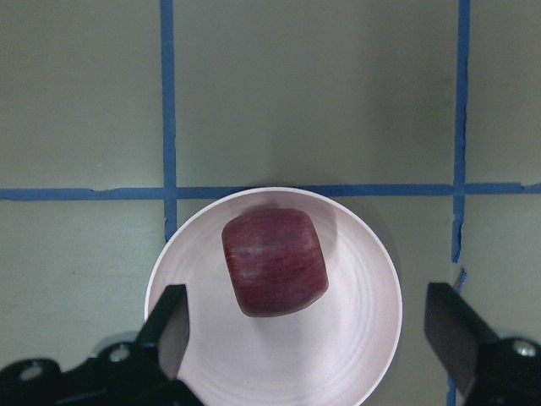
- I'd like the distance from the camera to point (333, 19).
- 31.6 cm
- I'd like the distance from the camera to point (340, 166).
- 32.3 cm
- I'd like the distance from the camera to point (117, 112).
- 31.0 cm
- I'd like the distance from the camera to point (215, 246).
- 31.2 cm
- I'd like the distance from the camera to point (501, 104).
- 32.8 cm
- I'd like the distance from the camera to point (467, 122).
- 32.7 cm
